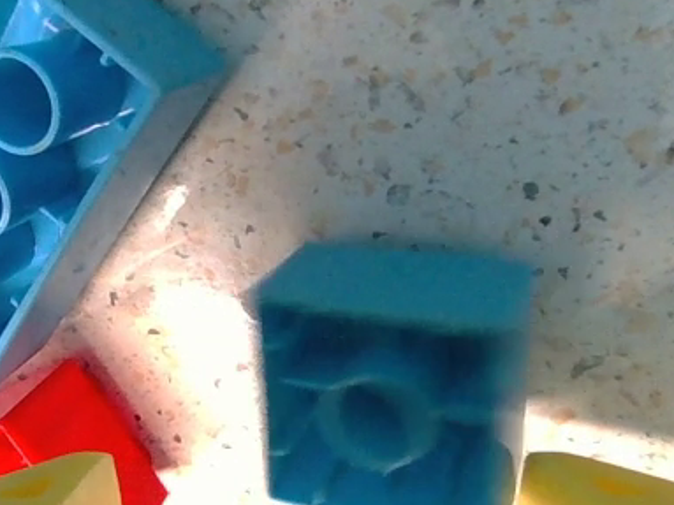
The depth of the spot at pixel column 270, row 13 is 9.2 cm.
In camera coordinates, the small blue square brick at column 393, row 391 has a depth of 8.1 cm.
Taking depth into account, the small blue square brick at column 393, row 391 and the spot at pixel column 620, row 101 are 4.6 cm apart.
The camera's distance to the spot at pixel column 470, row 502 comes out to 8.6 cm.
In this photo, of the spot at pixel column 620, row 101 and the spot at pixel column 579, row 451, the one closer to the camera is the spot at pixel column 620, row 101.
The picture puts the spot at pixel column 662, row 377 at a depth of 9.9 cm.
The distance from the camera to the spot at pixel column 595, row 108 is 8.7 cm.
